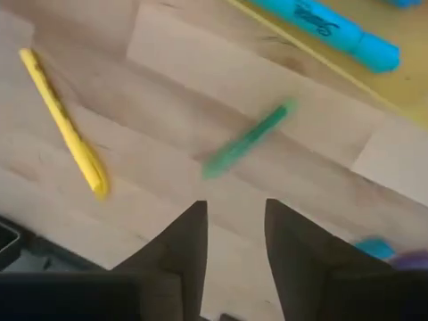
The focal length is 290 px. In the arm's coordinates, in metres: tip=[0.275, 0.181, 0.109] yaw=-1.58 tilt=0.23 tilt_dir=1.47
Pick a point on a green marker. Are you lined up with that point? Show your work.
Green marker: pixel (248, 140)
Going straight down, the gripper lands at: (261, 135)
Gap right in the image ≈ -0.010 m
Gap up in the image ≈ -0.004 m
Image right, in the arm's axes = (cos(yaw), sin(yaw)) = (cos(-1.58), sin(-1.58)) = (-0.009, -1.000)
Image up, in the arm's axes = (-sin(yaw), cos(yaw)) = (1.000, -0.009)
Move = gap right × image right + gap up × image up = -0.010 × (-0.009, -1.000) + (-0.004) × (1.000, -0.009) = (-0.004, 0.010) m
New position = tip + move = (0.275, 0.181) + (-0.004, 0.010) = (0.271, 0.191) m
Length of the move = √((-0.004)² + 0.010²) = 0.011 m
Lined up (within 0.02 m)? 0.011 < 0.02, so yes
